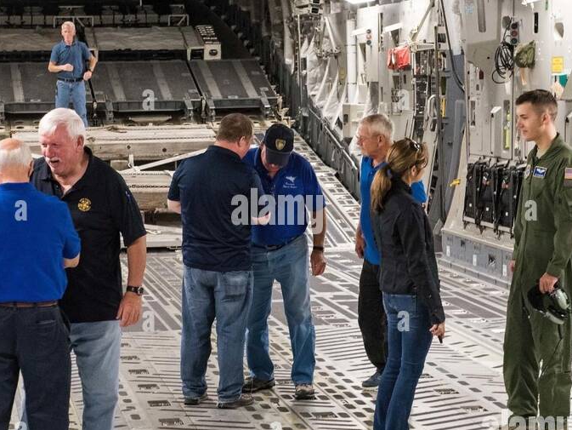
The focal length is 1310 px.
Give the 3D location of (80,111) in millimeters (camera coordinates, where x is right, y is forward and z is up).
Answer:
(-2488, 15883, 1253)

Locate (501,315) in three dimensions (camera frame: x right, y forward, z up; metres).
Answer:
(1.87, 11.42, -0.87)

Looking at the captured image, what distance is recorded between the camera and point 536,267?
7121mm

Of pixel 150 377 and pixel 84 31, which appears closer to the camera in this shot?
pixel 150 377

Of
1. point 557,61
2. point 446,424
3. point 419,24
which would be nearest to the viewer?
point 446,424

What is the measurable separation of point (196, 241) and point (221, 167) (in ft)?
1.60

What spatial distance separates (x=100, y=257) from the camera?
243 inches

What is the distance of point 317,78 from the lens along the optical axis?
19.3 meters

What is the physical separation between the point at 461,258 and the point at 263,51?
8.39 metres

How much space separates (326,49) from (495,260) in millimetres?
6432

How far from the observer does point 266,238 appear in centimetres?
837

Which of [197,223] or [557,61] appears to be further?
[557,61]

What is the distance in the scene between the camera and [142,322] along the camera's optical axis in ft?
36.8

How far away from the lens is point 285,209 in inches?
329

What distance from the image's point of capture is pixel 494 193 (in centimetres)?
1323

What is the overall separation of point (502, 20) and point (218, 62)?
8424 millimetres

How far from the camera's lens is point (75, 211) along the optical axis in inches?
242

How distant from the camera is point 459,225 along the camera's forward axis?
46.8ft

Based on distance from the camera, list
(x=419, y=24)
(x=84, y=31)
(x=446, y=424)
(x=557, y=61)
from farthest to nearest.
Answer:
(x=84, y=31) > (x=419, y=24) > (x=557, y=61) > (x=446, y=424)

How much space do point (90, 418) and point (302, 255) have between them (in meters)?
2.51

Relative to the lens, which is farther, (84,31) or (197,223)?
(84,31)

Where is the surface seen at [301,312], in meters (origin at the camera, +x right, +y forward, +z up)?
(0.10, 8.56, -0.64)

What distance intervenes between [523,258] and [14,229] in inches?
116
